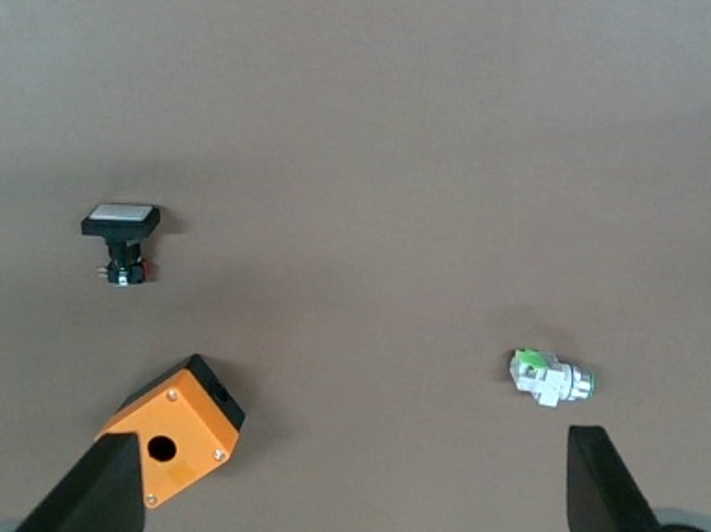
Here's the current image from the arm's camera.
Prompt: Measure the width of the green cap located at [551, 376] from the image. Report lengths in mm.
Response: 37 mm

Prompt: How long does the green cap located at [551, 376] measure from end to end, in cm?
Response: 6.9 cm

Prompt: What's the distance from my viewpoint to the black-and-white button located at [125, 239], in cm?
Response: 53.8 cm

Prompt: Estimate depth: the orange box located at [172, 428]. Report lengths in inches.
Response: 20.8 in

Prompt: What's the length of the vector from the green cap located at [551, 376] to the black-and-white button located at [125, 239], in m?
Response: 0.341 m

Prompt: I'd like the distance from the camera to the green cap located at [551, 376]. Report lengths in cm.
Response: 55.8 cm

